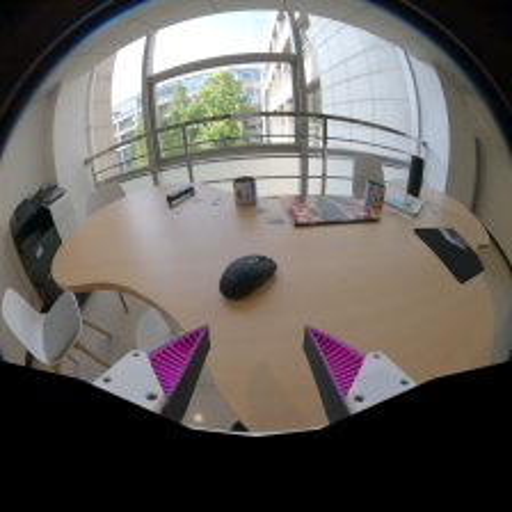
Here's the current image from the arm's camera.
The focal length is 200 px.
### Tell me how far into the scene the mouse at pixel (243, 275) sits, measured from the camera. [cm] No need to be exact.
32

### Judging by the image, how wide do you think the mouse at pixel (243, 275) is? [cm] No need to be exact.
6

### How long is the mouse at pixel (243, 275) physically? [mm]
93

